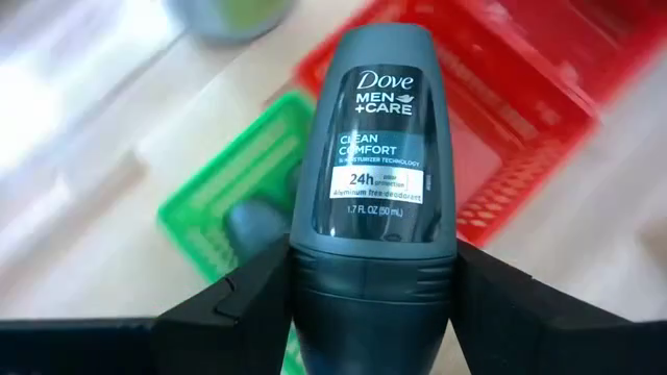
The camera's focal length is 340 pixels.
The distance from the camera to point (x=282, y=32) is 27.2 cm.
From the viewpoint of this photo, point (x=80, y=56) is 27.4 cm away.
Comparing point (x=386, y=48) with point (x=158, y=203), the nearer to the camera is point (x=386, y=48).
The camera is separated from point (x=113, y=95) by 26.8 cm.
